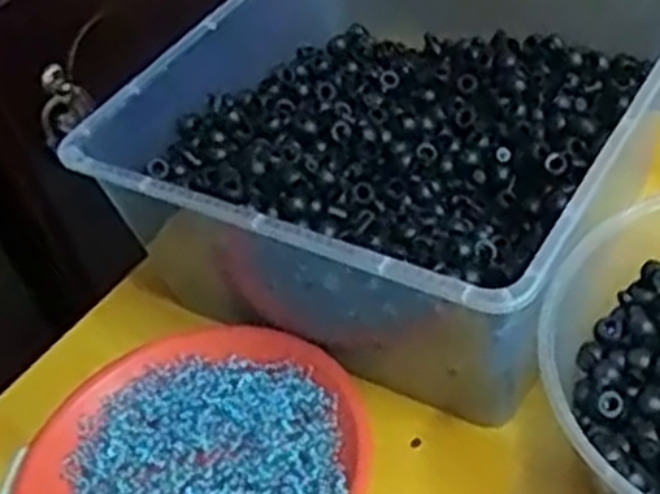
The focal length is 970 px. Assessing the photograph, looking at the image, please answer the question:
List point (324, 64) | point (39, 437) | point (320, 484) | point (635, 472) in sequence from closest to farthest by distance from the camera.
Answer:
point (635, 472), point (320, 484), point (39, 437), point (324, 64)

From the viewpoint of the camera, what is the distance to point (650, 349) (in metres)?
0.519

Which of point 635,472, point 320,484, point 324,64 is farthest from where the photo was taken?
point 324,64

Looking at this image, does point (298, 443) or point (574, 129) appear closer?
point (298, 443)

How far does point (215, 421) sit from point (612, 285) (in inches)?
9.83

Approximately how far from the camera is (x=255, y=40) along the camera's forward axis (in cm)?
69.9

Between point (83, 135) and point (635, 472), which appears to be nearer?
point (635, 472)

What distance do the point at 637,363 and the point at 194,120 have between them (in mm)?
329

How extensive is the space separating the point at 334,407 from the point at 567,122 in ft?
0.802

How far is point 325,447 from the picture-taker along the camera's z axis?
548 millimetres

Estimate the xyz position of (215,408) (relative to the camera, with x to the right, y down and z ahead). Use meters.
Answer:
(-0.068, 0.096, 0.581)

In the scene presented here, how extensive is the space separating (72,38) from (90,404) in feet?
0.941

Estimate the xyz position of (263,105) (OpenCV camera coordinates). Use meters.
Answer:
(-0.047, -0.101, 0.698)

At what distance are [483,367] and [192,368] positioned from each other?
19.3cm

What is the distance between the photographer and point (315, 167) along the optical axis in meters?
0.627

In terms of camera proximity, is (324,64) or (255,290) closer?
(255,290)

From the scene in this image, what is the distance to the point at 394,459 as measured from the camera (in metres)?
0.556

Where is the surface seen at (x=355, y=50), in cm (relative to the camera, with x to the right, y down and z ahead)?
(2.0, -15.4, 75.7)

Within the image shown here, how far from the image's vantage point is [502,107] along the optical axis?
25.85 inches

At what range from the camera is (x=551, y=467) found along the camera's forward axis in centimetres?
54.2

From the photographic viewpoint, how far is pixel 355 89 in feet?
2.360

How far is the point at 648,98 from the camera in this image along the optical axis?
1.740ft

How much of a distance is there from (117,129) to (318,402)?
0.697 feet
